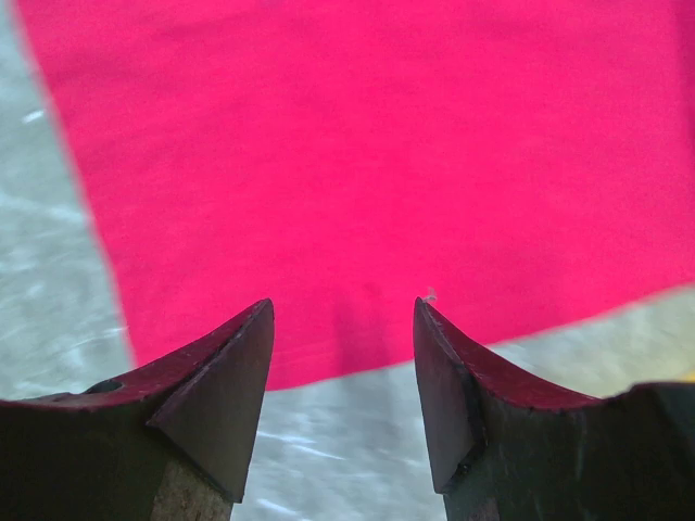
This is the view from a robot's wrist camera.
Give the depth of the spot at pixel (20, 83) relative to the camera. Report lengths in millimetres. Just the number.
203
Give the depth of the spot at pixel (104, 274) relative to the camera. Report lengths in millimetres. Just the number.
223
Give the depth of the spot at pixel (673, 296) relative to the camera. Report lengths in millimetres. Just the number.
242
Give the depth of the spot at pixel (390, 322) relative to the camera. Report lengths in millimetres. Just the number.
235
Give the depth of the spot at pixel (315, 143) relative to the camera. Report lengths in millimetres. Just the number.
215
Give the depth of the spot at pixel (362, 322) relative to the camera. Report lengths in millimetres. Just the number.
234
